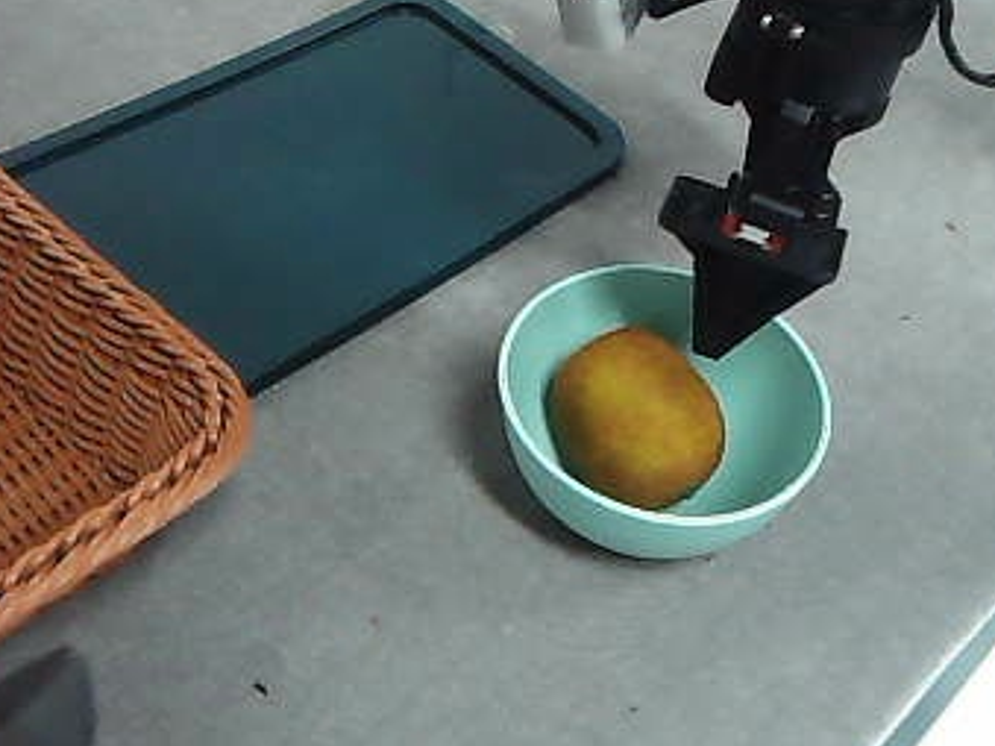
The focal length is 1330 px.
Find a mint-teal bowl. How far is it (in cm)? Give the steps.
Pixel: (776, 397)
Opposite edges: (503, 338), (800, 487)
Apparent size = sqrt((800 - 503)^2 + (487 - 338)^2) = 332 px
Physical size ≈ 11.8 cm
Distance from the camera = focal length * physical size / apparent size = 1330 * 11.8 / 332 = 47.3 cm
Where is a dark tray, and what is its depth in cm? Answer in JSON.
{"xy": [306, 186], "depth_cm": 58.3}
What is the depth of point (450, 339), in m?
0.543
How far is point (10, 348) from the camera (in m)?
0.478
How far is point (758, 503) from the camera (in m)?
0.477
